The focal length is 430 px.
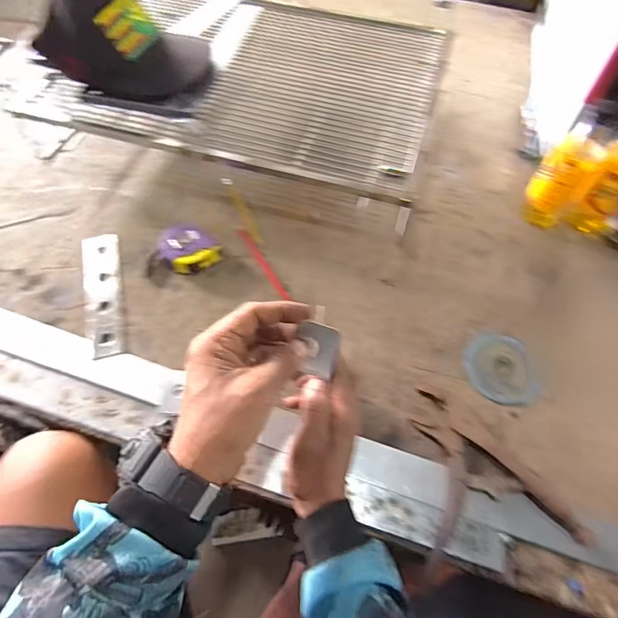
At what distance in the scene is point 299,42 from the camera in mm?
753

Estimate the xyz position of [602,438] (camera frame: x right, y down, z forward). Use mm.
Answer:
(340, 151, 495)

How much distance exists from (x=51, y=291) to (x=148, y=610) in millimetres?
450

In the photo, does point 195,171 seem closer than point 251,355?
No

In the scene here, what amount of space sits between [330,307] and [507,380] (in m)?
0.24

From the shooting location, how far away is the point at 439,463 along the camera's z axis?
467mm

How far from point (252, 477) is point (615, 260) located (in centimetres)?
61.4

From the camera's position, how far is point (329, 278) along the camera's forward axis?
1.965 ft

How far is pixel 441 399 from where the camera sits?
1.662 feet

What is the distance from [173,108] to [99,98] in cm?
10.8

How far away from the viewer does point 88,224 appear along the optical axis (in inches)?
25.63

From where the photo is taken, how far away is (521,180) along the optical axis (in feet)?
2.26

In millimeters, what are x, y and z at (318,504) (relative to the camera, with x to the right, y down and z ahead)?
(9, 173, 376)

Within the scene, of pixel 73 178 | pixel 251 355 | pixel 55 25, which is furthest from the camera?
pixel 73 178

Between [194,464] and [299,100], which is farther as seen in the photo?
[299,100]

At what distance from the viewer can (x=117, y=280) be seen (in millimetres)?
594

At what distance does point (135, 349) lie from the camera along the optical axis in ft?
1.78

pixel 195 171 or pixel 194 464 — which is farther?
pixel 195 171

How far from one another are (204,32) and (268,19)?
0.12 m

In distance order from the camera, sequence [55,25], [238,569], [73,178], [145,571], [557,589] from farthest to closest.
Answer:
[238,569] > [73,178] > [55,25] > [557,589] > [145,571]

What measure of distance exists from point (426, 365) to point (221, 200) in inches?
15.53

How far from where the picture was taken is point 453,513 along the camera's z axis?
446 mm

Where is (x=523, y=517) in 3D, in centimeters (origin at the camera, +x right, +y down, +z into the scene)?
(22.5, 21.9, 44.7)
